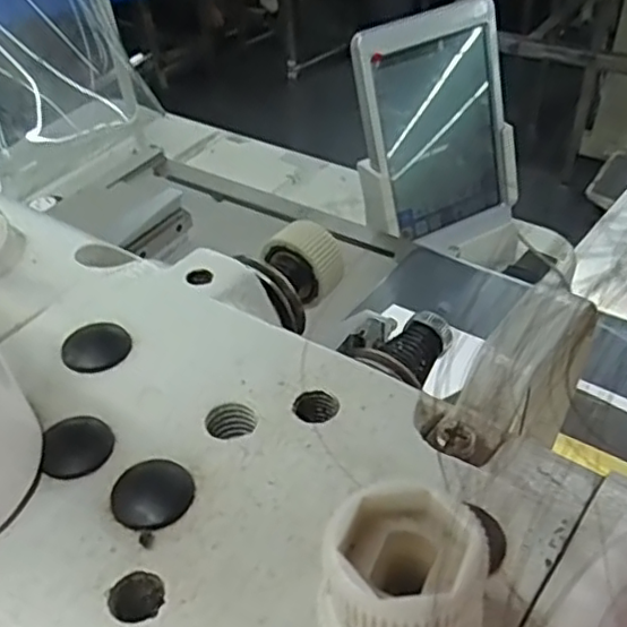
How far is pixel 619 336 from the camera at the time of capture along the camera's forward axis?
498mm

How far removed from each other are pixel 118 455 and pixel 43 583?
0.02 m

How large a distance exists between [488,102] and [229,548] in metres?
0.67

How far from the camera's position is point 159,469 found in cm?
10.5

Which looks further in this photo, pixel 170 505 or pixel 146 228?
pixel 146 228

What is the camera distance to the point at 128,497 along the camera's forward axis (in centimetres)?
10.1

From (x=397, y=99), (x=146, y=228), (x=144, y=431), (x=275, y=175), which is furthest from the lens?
(x=275, y=175)

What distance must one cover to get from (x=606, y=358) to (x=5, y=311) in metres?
0.43

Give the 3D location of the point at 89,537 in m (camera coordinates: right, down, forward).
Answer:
(-0.032, 0.032, 0.097)

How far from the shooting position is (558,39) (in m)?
1.62

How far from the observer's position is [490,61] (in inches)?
27.22

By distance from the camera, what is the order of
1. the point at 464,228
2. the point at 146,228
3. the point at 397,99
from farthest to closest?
the point at 464,228
the point at 397,99
the point at 146,228

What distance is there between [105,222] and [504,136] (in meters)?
0.40

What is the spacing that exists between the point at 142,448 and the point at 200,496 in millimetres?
14

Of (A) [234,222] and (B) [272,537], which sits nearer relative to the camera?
(B) [272,537]

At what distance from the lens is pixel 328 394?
0.12 m

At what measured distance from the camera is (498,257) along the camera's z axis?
2.411 feet

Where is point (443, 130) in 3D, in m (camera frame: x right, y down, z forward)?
(0.121, -0.166, 0.687)

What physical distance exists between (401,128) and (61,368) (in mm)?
583

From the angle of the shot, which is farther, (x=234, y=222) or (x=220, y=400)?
(x=234, y=222)

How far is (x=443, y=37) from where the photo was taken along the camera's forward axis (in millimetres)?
661

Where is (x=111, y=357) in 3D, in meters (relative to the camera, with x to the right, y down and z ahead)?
(-0.036, 0.008, 0.125)

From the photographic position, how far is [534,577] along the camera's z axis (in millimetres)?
88
